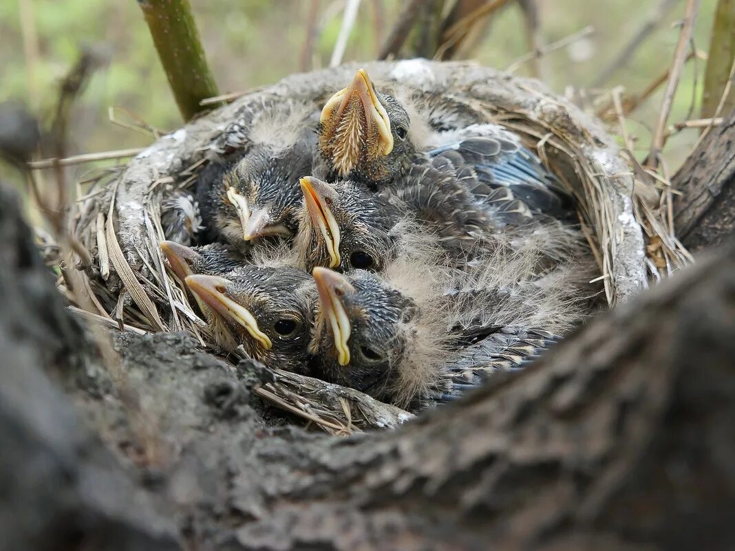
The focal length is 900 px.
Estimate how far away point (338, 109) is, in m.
0.219
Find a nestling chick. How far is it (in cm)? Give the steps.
Position in the image: (433, 326)
Edges: (310, 346), (583, 304)
Span in the image = √((583 - 310)² + (346 - 304)²) = 276 px
Physical span ≈ 6.2 cm
Distance from the camera = focal length × physical span / span in the image = 900 × 6.2 / 276 = 20.2 cm
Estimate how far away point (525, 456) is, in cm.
11.9
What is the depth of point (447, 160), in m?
0.223
